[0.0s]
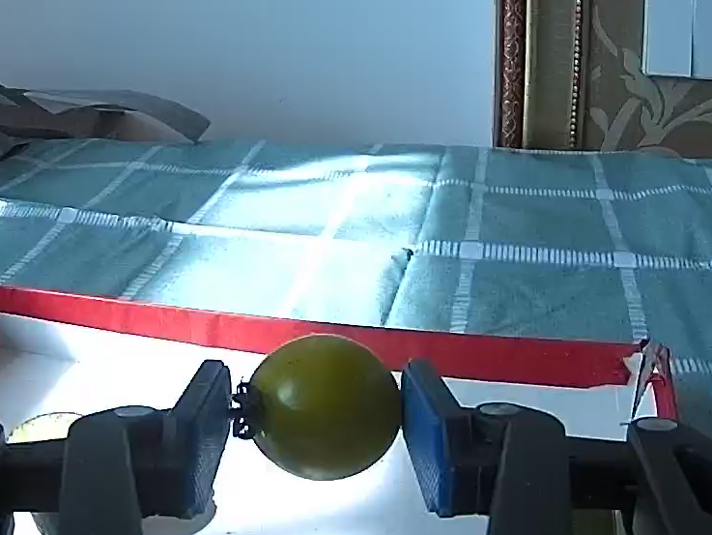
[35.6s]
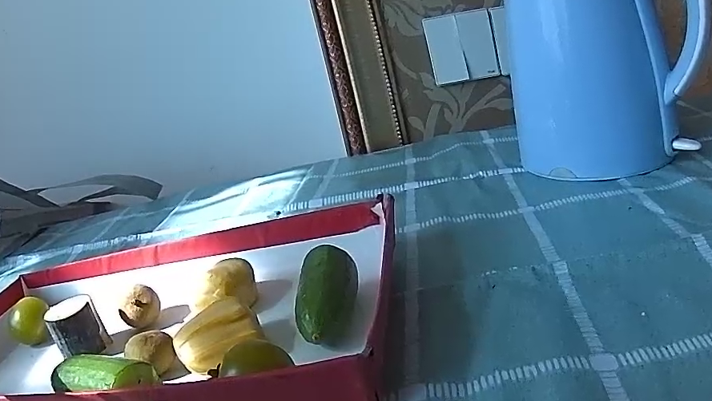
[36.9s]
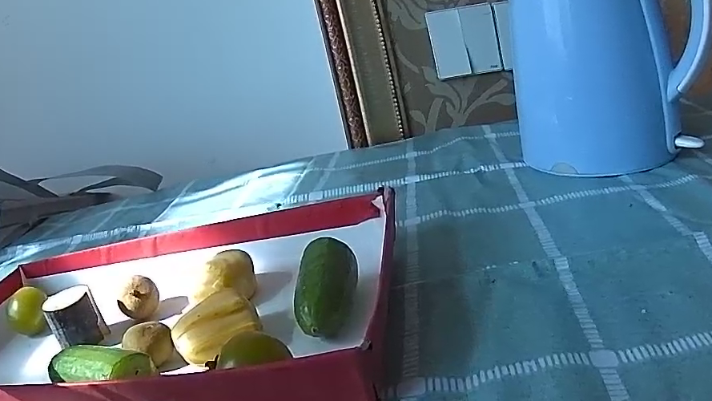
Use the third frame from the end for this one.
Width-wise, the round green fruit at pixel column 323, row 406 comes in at 0.029 meters.
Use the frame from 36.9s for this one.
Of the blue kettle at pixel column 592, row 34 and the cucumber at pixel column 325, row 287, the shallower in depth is the cucumber.
